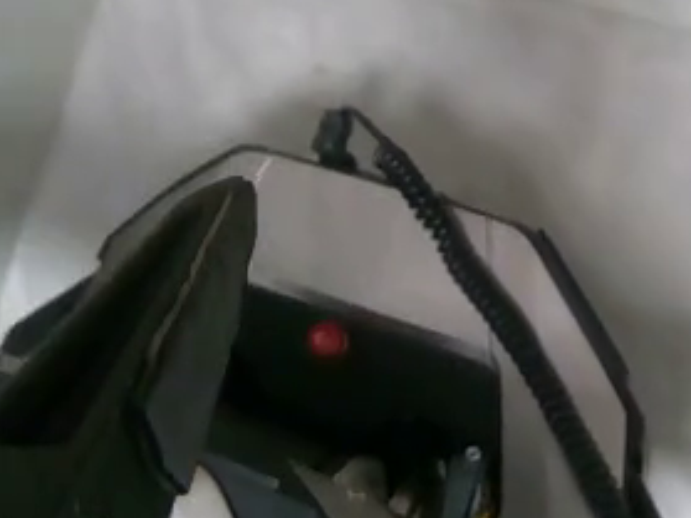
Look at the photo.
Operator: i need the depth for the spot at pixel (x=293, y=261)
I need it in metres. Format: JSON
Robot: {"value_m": 0.615}
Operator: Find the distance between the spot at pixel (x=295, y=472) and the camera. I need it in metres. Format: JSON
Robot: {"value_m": 0.492}
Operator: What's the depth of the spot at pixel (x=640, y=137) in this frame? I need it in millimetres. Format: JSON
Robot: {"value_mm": 764}
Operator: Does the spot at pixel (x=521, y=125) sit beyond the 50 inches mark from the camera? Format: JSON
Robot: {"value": false}
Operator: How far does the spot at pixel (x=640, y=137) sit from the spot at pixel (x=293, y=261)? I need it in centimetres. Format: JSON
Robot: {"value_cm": 37.8}
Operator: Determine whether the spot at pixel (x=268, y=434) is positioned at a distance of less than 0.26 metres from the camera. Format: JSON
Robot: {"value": false}
